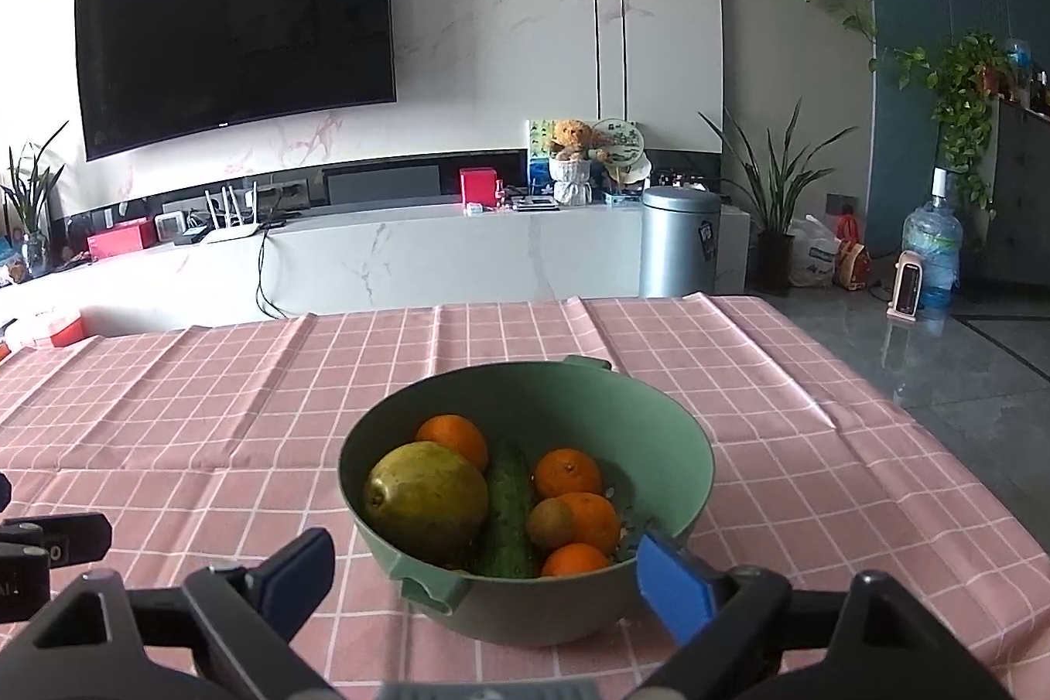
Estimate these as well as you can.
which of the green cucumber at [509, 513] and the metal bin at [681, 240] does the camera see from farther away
Farther: the metal bin
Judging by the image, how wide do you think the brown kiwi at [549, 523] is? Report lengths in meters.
Best guess: 0.025 m.
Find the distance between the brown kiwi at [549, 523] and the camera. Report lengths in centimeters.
Roughly 28.6 cm from the viewpoint.
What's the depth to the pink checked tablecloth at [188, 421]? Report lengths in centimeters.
Around 49.0 cm.
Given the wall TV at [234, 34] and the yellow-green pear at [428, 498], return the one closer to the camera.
The yellow-green pear, I think.
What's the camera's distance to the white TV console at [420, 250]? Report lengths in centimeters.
Maybe 178.2 cm.
